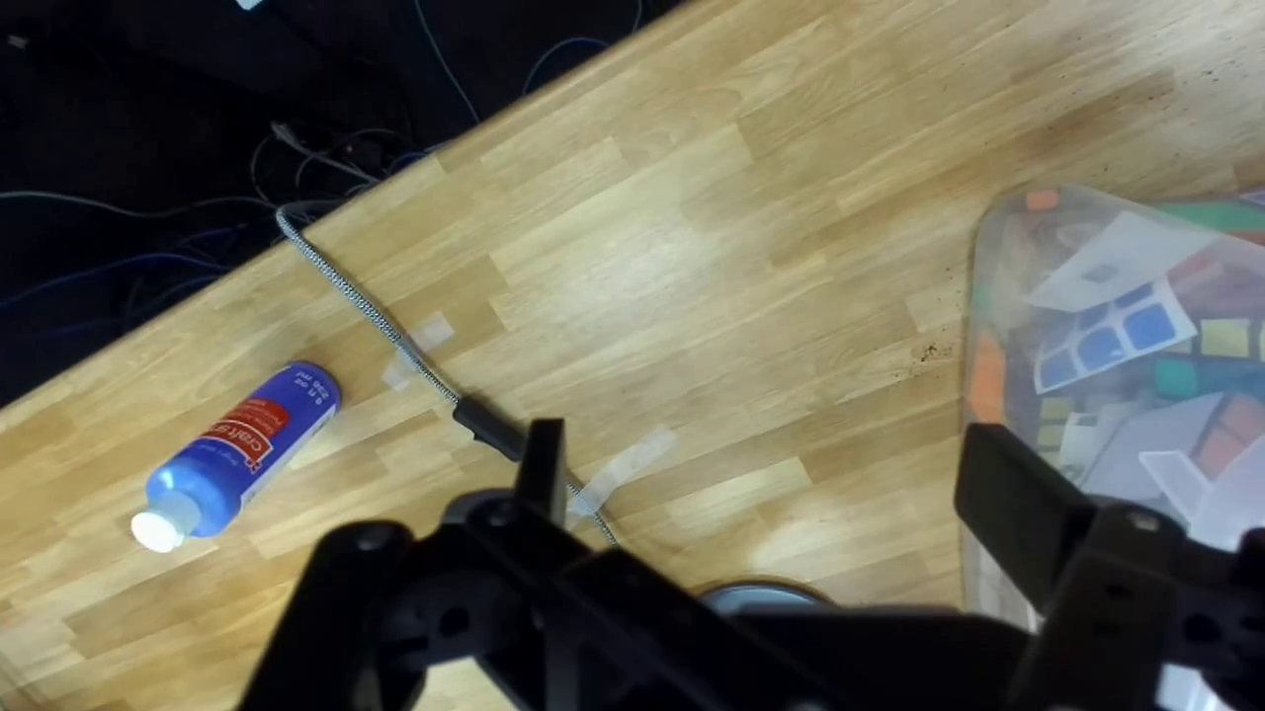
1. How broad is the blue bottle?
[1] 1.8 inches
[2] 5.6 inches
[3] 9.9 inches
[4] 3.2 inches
1
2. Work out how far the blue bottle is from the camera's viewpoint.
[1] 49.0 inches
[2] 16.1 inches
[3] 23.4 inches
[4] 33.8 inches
2
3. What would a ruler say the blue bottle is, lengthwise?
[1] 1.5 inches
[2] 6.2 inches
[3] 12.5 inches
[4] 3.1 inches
2
